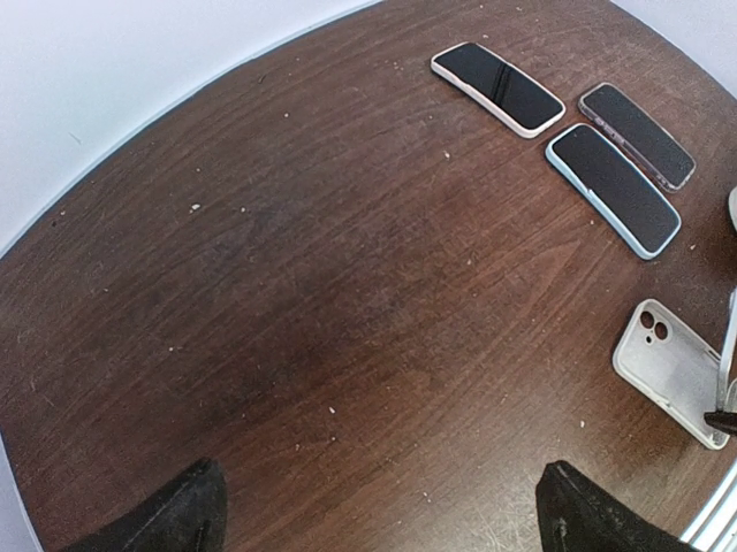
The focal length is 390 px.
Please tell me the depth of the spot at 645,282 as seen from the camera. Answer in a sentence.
The spot at 645,282 sits 298 mm from the camera.
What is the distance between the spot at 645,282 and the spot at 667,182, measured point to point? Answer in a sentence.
The real-world distance between the spot at 645,282 and the spot at 667,182 is approximately 126 mm.
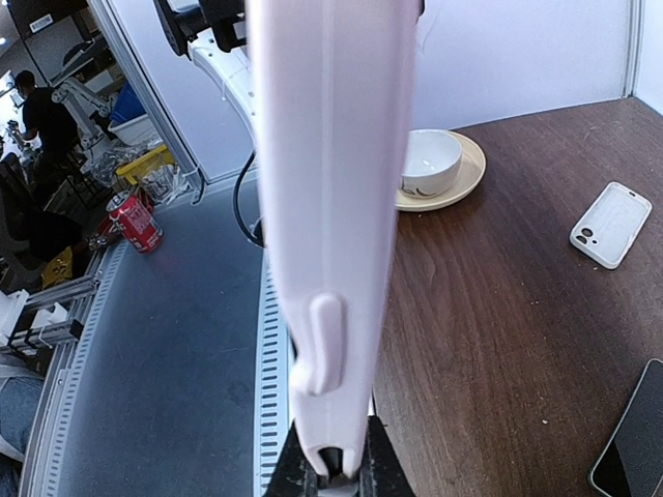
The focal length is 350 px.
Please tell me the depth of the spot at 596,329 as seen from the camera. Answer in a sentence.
The spot at 596,329 sits 293 mm from the camera.
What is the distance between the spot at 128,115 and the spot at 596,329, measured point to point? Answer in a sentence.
The real-world distance between the spot at 128,115 and the spot at 596,329 is approximately 1002 mm.
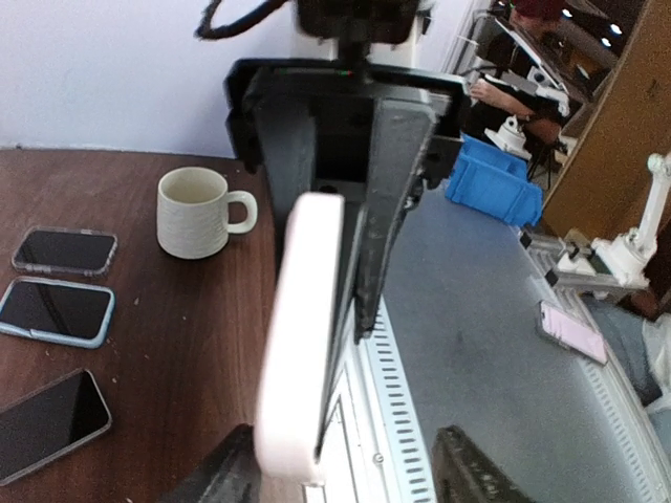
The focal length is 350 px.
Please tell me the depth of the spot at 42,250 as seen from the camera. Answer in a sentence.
The spot at 42,250 sits 349 mm from the camera.
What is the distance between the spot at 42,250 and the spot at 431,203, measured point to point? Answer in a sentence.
The real-world distance between the spot at 42,250 and the spot at 431,203 is approximately 692 mm.
